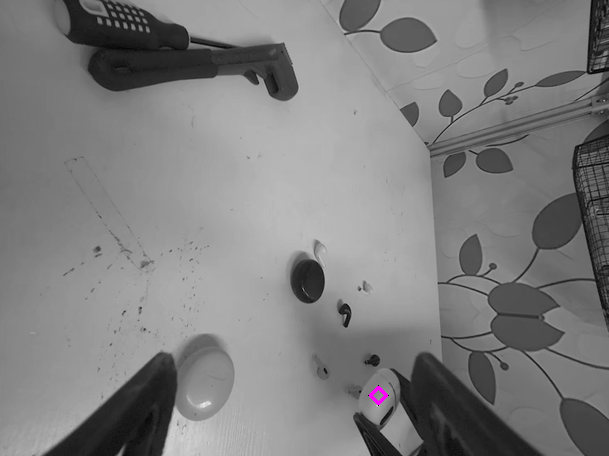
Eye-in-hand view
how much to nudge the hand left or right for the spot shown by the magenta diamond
right 74 mm

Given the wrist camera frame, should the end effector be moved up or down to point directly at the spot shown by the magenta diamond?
down

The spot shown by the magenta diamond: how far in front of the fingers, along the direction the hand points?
80 mm

